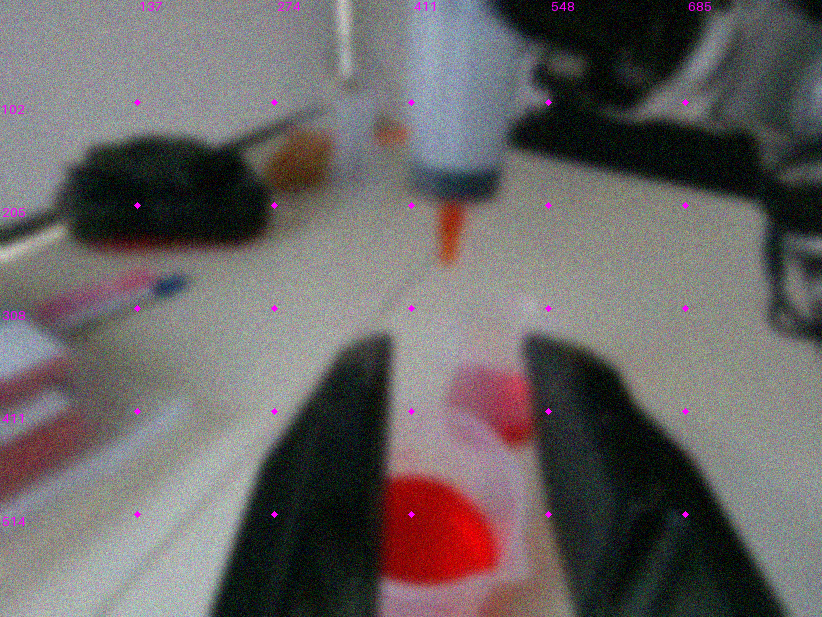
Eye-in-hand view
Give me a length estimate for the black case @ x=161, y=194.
About 8.5 inches
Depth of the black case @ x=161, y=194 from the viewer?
About 20.0 inches
